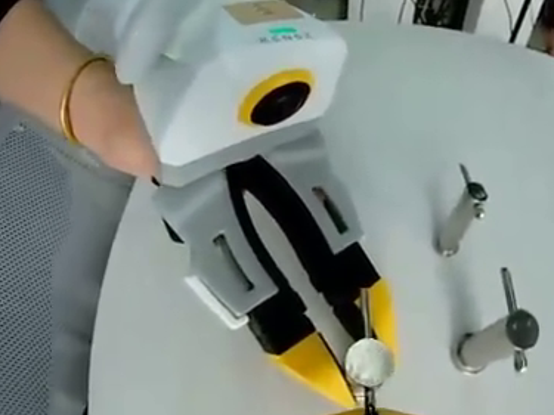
the spot at pixel column 219, row 266 depth from viewpoint = 4.8 in
viewer distance to the spot at pixel column 310, row 130 = 5.7 in
estimated depth of the spot at pixel column 308, row 157 = 5.9 in
closer to viewer the spot at pixel column 454, row 18 vs the spot at pixel column 476, row 136 = the spot at pixel column 476, row 136
the spot at pixel column 378, row 361 distance from viewpoint = 4.1 in
